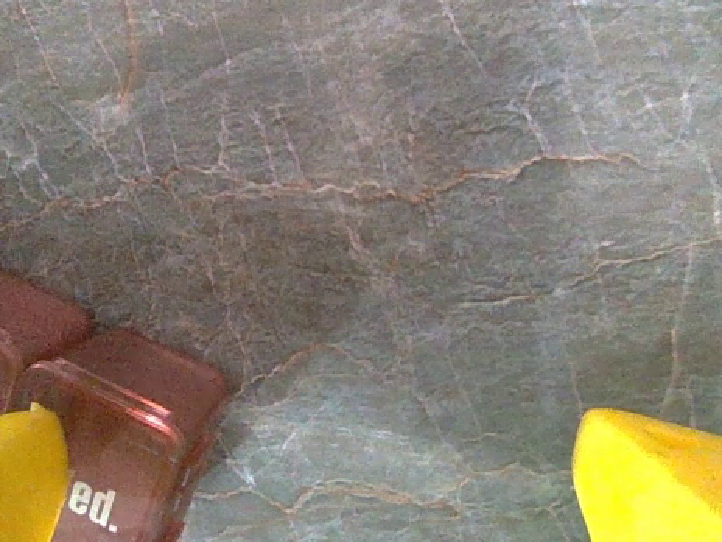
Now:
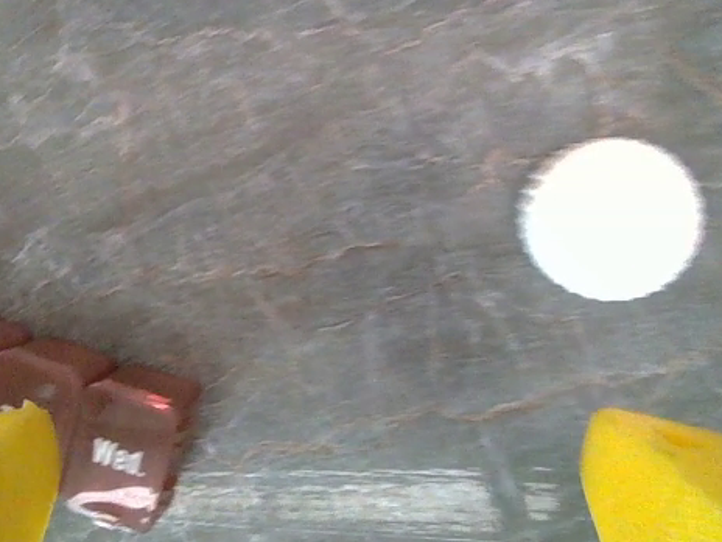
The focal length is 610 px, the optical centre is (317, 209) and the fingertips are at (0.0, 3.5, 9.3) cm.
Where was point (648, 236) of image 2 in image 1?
out of view
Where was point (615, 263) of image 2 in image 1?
out of view
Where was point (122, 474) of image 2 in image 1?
[79, 521]
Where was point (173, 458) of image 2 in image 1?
[174, 503]
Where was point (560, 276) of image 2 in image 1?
out of view
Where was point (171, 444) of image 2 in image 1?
[171, 484]
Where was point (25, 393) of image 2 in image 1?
out of view
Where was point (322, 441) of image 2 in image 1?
[441, 493]
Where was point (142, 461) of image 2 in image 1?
[116, 507]
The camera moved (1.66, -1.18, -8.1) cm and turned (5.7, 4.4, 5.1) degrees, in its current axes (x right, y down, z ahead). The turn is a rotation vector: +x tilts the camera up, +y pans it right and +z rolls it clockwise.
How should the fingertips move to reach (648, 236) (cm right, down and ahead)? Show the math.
Match in image 1: out of view, so can't triangulate
Depth ≈ 15.1 cm
Right of the camera = (x - centre x) · depth / focal length = (648 - 317) · 15.1 / 610 = 8.2 cm
Down from the camera = (y - centre y) · depth / focal length = (236 - 209) · 15.1 / 610 = 0.7 cm
Offset = (right, down, depth) - fingertips = (8.2, 0.7, 15.1) - (0.0, 3.5, 9.3) = (8.2, -2.8, 5.8) cm
Between the fingers? no
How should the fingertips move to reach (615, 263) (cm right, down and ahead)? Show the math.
Match in image 1: out of view, so can't triangulate
Depth ≈ 15.3 cm
Right of the camera = (x - centre x) · depth / focal length = (615 - 317) · 15.3 / 610 = 7.5 cm
Down from the camera = (y - centre y) · depth / focal length = (263 - 209) · 15.3 / 610 = 1.4 cm
Offset = (right, down, depth) - fingertips = (7.5, 1.4, 15.3) - (0.0, 3.5, 9.3) = (7.5, -2.1, 6.0) cm
Between the fingers? no
